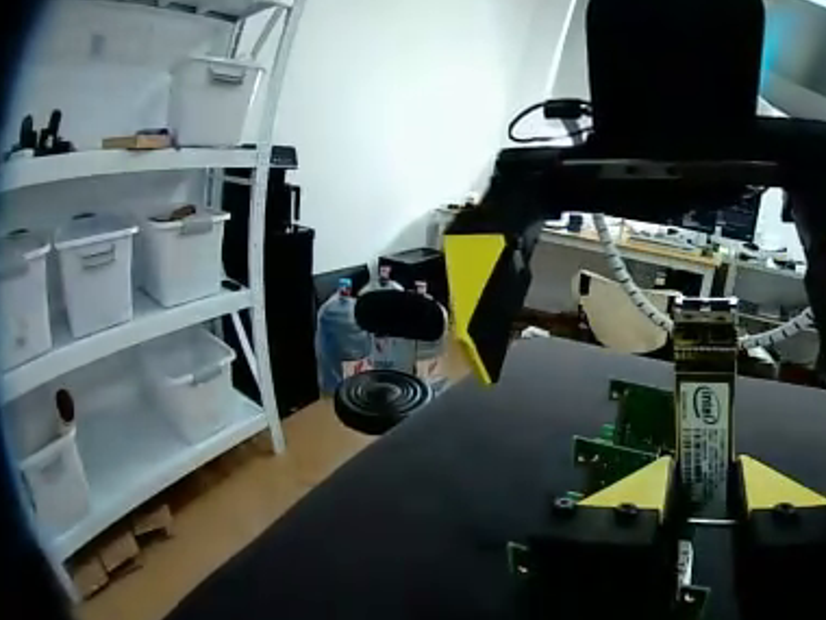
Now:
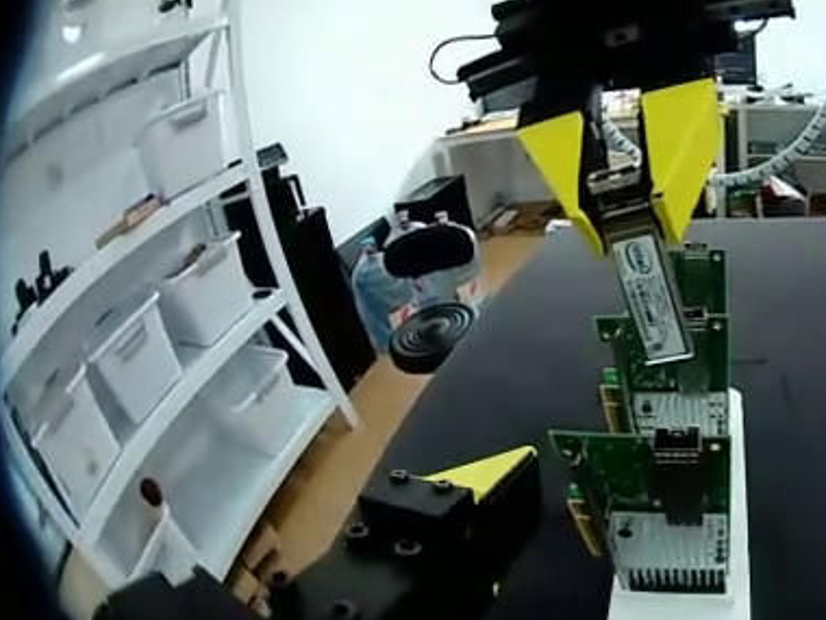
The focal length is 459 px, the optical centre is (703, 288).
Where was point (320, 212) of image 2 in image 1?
[309, 233]
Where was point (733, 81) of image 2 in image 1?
[731, 235]
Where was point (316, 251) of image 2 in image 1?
[293, 269]
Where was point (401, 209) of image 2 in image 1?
[384, 264]
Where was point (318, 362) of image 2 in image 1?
[262, 376]
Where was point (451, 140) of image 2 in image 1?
[448, 215]
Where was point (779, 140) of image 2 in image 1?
[764, 302]
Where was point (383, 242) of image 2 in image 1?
[359, 289]
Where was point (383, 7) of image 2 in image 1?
[428, 60]
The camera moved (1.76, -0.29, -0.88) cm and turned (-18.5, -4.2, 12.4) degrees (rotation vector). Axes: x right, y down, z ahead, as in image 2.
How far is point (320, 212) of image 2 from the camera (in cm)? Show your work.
In image 1: (309, 233)
Lens distortion: too large to triangulate
Depth by eye ≈ 127.1 cm
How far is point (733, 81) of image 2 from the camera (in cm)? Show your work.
In image 1: (731, 235)
Lens distortion: too large to triangulate
Depth by eye ≈ 265.0 cm
